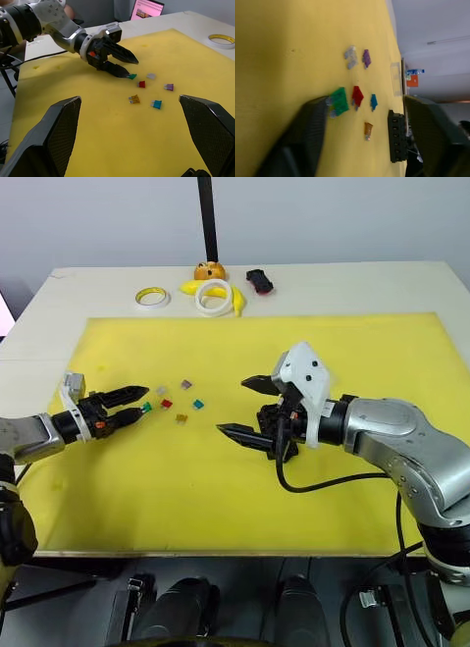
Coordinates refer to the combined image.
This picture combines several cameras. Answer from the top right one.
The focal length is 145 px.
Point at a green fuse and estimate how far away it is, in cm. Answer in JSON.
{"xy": [339, 102], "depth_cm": 11.0}
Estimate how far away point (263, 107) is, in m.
0.061
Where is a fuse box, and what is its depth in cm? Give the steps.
Position in the image: (396, 137)
Edge pixels: (396, 113), (399, 161)
Apparent span = sqrt((399 - 396)^2 + (161 - 113)^2) = 48 px
True span: about 9.7 cm
Depth = focal length * true span / apparent span = 145 * 9.7 / 48 = 29.3 cm
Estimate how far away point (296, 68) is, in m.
0.079
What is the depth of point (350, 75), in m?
0.144
